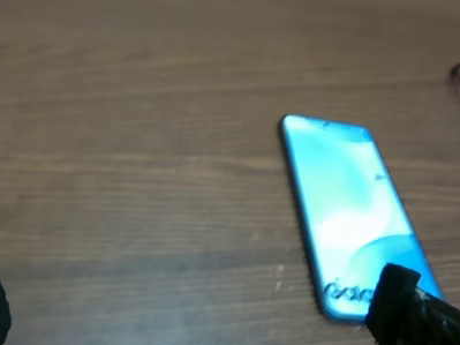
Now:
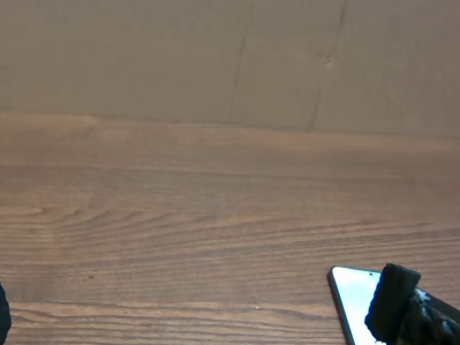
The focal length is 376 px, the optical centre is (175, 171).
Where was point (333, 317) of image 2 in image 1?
[282, 170]
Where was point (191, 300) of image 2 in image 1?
[112, 152]
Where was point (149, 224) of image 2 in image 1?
[60, 60]
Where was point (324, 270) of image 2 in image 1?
[275, 119]
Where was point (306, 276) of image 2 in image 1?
[253, 125]
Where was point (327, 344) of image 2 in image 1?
[273, 199]
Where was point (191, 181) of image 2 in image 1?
[120, 12]
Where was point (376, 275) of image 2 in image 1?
[331, 125]
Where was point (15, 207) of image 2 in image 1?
out of view
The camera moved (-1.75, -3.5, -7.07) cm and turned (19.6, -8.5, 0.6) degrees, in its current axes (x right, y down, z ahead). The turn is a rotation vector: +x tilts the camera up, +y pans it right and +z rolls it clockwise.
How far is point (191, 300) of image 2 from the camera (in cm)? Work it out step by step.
Match in image 1: (112, 152)
Lens distortion: small
Corrected for the turn = (112, 152) rotated by (-19.6, 8.5, -0.6) degrees = (168, 284)
Parallax in x = 168 − 191 = -23 px
Pixels from centre = 168 − 175 = -7 px
Depth = (focal length × move right − pixels from centre × move ahead) / parallax = (376 × (-1.75) − (-7) × (-7.07)) / (-23) = (-658 − 49.49) / (-23) = -707.49 / (-23) = 30.8 cm
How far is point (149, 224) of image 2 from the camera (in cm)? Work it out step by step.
Match in image 1: (60, 60)
Lens distortion: small
Corrected for the turn = (60, 60) rotated by (-19.6, 8.5, -0.6) degrees = (122, 194)
Parallax in y = 194 − 224 = -30 px
Pixels from centre = 194 − 171 = 23 px
Depth = (focal length × move down − pixels from centre × move ahead) / parallax = (376 × (-3.5) − 23 × (-7.07)) / (-30) = (-1316 − (-162.61)) / (-30) = -1153.39 / (-30) = 38.4 cm
